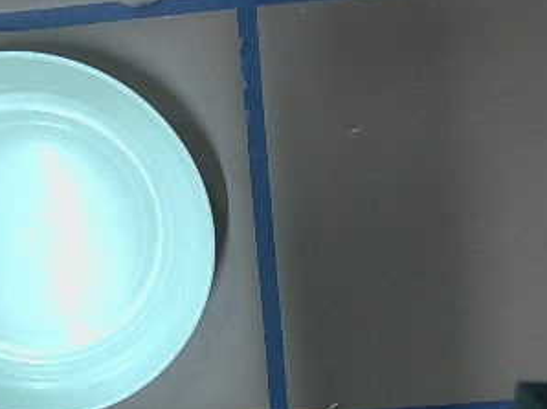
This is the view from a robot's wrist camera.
(1) From this vantage point, how far off is point column 191, row 57 (cm)?
Solution: 44
(2) how far away is point column 465, row 83 from the camera in this shot
Give it in cm.
Solution: 45
(3) What's the distance to point column 480, row 215 from the camera position (cm)?
Solution: 46
(4) Let me know the depth of point column 468, row 386. Give it in cm.
Solution: 49
(5) Need depth of point column 450, row 88 from the camera. Give it in cm.
Solution: 45
(6) distance from camera to point column 535, row 24 (cm)?
Solution: 44
